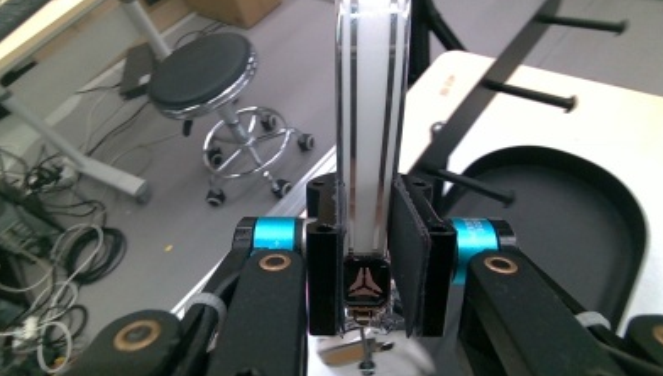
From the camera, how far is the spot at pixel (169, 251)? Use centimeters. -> 120.1
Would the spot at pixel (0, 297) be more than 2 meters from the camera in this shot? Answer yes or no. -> no
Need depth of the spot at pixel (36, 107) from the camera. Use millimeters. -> 1304
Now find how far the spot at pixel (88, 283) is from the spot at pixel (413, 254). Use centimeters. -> 141.6
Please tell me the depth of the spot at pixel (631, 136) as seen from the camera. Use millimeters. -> 391
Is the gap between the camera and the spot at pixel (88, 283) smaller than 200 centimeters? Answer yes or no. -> yes
